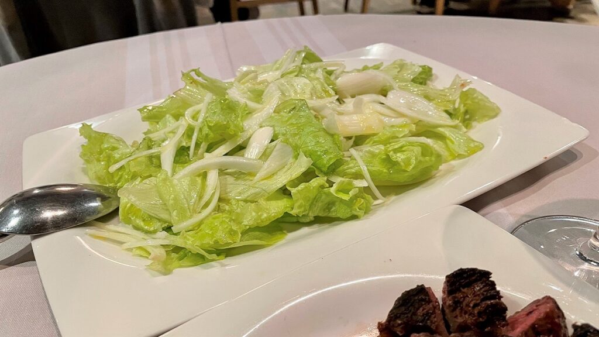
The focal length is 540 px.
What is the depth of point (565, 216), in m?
0.338
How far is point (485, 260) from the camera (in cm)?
27.3
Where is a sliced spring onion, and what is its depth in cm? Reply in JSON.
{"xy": [221, 165], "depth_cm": 37.2}
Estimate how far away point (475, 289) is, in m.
0.247
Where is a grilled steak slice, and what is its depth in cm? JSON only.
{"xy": [473, 303], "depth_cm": 24.5}
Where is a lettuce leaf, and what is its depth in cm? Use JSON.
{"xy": [395, 163], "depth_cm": 37.1}
